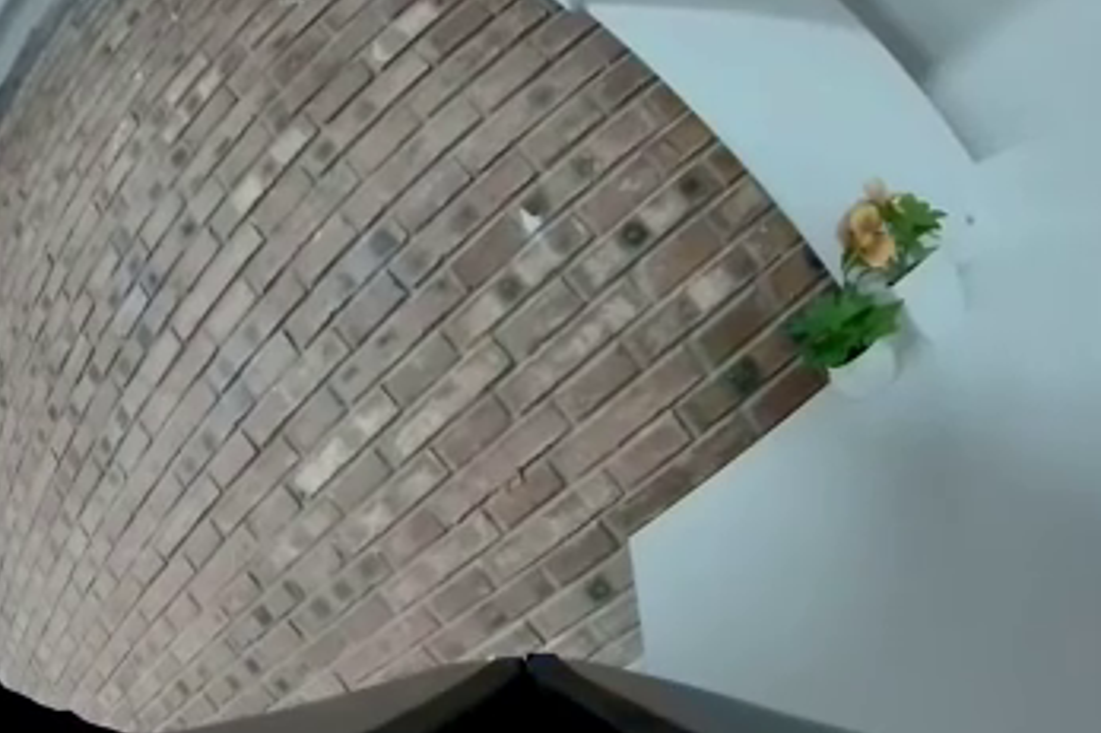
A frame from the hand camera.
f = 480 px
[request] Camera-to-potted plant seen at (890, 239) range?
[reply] About 13.8 inches.
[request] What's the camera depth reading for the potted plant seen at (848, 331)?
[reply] About 14.0 inches.
